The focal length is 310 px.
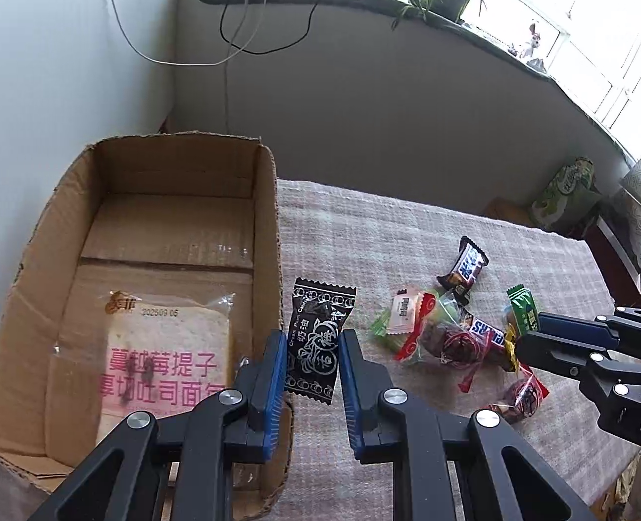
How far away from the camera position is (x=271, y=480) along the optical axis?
0.383 ft

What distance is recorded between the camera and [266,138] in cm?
65.0

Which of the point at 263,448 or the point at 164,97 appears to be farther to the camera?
the point at 164,97

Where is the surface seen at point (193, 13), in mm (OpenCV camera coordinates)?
(-237, -469, 397)

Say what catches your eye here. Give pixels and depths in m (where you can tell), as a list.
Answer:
- cardboard box (269,239)
- bread packet (160,358): 0.140 m

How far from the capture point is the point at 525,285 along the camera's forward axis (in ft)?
1.028

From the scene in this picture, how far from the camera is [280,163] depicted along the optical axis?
0.709 m

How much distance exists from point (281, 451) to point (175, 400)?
0.191ft

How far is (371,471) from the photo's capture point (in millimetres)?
168

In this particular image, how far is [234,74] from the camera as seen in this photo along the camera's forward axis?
517 mm

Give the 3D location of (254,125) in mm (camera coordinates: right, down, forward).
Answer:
(-144, -299, 617)

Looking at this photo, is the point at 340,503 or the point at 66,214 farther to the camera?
the point at 66,214

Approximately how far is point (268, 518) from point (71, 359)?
0.560 ft

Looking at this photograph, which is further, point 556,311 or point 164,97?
point 164,97

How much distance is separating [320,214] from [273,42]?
0.429 m

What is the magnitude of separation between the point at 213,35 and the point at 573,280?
766mm

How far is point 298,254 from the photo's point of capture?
0.848 feet

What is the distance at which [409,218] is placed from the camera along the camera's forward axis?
32.0cm
